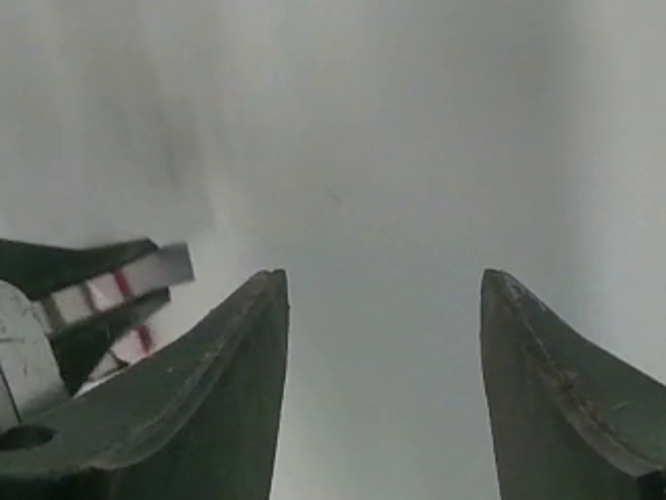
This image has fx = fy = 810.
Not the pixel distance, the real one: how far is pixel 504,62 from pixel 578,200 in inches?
2
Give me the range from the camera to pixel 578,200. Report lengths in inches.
9
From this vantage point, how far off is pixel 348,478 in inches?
11
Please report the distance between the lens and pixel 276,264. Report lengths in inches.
11
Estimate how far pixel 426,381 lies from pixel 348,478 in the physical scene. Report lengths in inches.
2
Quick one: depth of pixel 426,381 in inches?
10
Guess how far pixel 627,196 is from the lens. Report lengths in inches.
9
